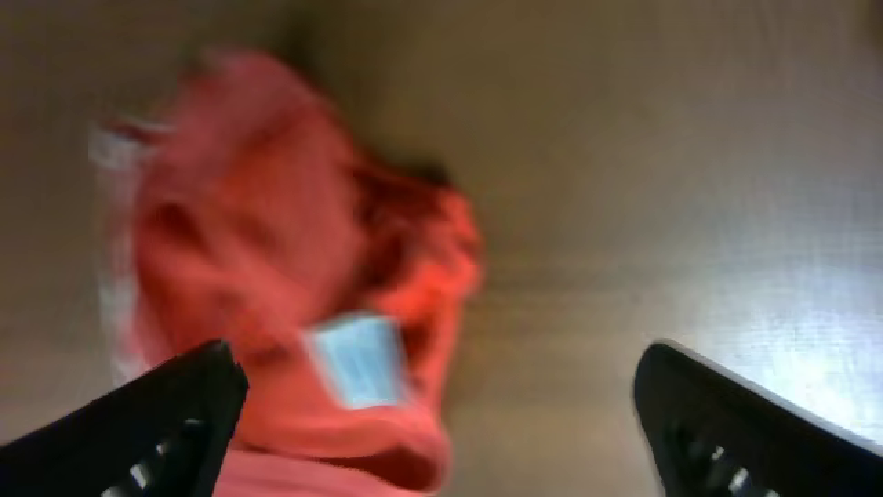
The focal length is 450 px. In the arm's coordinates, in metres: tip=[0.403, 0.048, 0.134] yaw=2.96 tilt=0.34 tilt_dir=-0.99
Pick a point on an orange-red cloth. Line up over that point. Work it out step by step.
Orange-red cloth: pixel (290, 236)
Going straight down, the gripper lands at: (506, 263)
Offset right in the picture: about -0.106 m
Offset up in the picture: about 0.015 m
Picture right, in the arm's axes = (cos(yaw), sin(yaw)) = (cos(2.96), sin(2.96)) = (-0.984, 0.181)
Picture up, in the arm's axes = (-sin(yaw), cos(yaw)) = (-0.181, -0.984)
Move = offset right * picture right + offset up * picture up = -0.106 * (-0.984, 0.181) + 0.015 * (-0.181, -0.984) = (0.102, -0.034) m
Target = tip + move = (0.403, 0.048) + (0.102, -0.034) = (0.505, 0.014) m
Length of the move = sqrt(0.102^2 + (-0.034)^2) = 0.108 m
Lined up before moving (within 0.02 m)? 0.108 >= 0.02, so no
